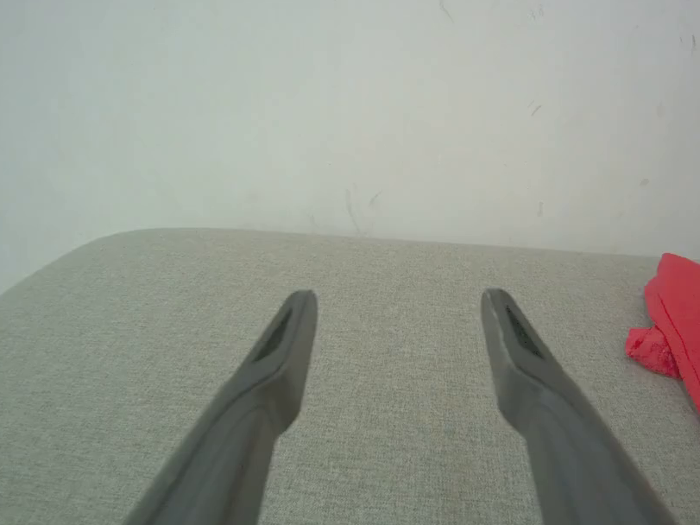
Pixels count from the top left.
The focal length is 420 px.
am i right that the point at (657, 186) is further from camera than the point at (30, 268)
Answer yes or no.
no

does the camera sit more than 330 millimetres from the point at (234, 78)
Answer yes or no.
yes

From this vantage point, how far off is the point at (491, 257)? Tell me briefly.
The depth at the point at (491, 257) is 406 millimetres.

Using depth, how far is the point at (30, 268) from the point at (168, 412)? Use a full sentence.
Taking depth into account, the point at (30, 268) and the point at (168, 412) are 725 millimetres apart.

